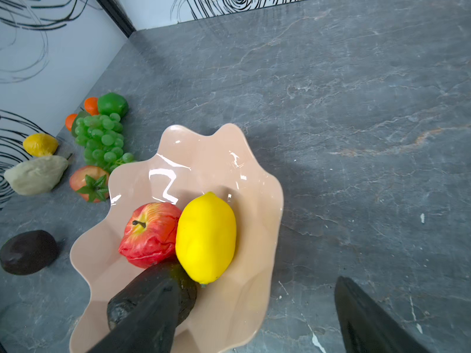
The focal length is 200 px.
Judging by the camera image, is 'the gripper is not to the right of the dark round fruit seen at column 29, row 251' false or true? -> false
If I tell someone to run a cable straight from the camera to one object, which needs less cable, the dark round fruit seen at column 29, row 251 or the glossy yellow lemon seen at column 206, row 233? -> the glossy yellow lemon
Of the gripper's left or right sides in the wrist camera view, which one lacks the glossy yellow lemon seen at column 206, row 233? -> right
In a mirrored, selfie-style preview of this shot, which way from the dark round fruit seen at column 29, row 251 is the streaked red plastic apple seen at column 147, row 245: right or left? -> left
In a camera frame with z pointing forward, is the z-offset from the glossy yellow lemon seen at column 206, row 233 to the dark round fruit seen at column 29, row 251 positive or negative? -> positive
